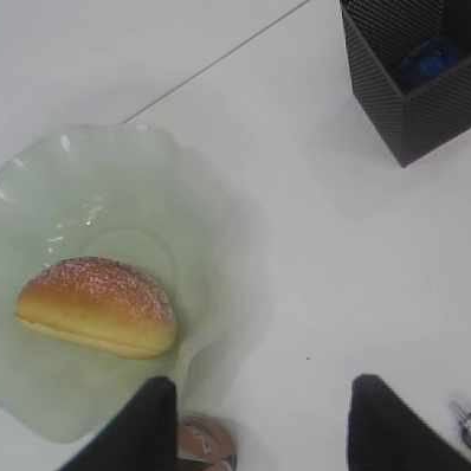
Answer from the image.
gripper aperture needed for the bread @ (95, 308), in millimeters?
59
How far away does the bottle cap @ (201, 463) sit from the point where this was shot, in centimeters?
32.7
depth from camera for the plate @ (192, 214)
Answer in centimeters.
41.9
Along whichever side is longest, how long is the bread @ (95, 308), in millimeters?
105
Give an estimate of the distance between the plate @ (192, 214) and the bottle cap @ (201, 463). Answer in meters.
0.174
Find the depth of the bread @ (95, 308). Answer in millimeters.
377
